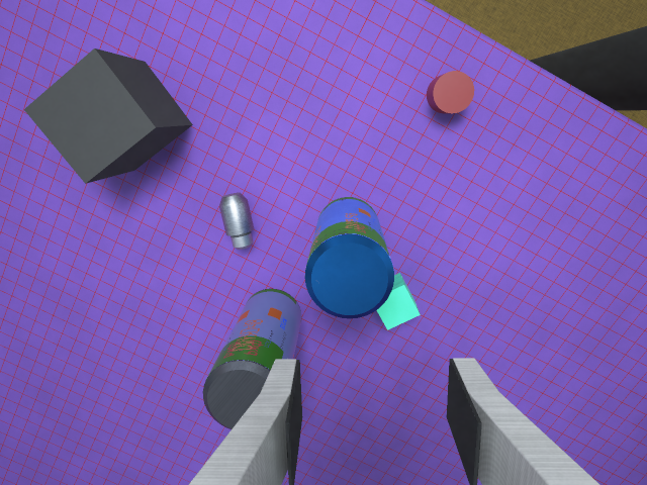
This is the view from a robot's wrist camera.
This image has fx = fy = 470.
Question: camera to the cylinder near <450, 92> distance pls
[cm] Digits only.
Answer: 34.0

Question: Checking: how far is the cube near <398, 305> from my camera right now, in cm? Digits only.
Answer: 38.6

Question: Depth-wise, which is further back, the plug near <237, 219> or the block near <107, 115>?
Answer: plug

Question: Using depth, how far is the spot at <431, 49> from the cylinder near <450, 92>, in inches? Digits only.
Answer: 1.8

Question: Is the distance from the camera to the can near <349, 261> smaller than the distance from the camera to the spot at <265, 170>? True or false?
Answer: true

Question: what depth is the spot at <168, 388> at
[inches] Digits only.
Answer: 17.8

